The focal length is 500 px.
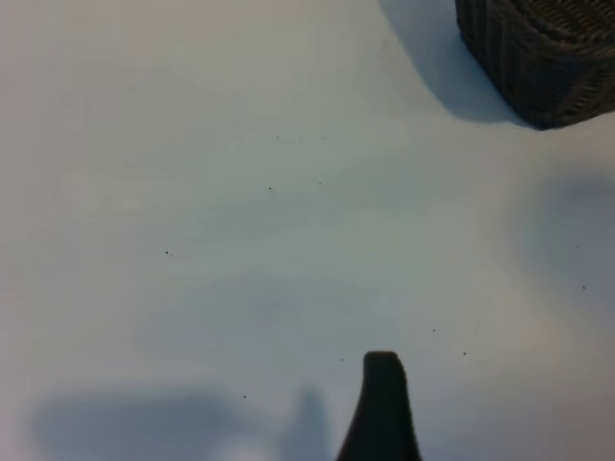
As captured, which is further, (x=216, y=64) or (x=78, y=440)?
(x=216, y=64)

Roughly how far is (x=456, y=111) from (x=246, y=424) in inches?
11.75

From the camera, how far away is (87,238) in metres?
0.353

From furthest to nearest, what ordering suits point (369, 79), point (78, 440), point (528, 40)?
point (369, 79) > point (528, 40) > point (78, 440)

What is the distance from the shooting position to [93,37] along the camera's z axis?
0.466 metres

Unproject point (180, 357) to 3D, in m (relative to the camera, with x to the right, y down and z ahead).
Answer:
(-0.083, 0.087, 0.310)

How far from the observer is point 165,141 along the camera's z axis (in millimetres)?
402

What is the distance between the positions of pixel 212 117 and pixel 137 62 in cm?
9.8

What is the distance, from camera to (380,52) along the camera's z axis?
46.6 cm

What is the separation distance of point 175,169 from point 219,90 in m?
0.091

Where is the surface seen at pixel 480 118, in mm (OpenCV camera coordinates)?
(142, -84, 423)

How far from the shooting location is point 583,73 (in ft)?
1.170

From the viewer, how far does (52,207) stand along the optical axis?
0.366 m

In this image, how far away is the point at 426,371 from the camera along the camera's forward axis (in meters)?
0.309

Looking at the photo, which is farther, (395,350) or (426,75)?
(426,75)

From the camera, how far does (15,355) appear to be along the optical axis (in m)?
0.309

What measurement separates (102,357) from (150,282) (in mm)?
55

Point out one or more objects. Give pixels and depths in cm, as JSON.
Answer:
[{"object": "basket", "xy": [543, 58], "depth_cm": 35.0}, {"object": "table", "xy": [241, 212], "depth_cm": 36.7}]
